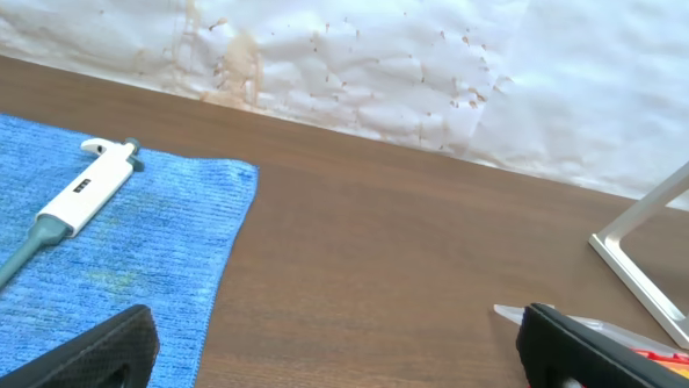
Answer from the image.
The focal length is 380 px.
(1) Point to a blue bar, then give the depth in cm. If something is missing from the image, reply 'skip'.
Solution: skip
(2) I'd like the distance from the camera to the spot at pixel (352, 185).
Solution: 48 cm
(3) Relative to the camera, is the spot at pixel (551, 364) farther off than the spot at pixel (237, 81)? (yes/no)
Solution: No
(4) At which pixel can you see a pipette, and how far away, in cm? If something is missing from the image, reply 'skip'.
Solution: (75, 206), 30 cm
